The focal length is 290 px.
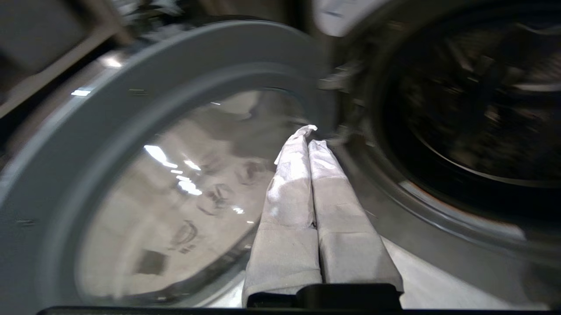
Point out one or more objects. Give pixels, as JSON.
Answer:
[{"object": "open door glass", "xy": [175, 184]}]

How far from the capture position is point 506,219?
471mm
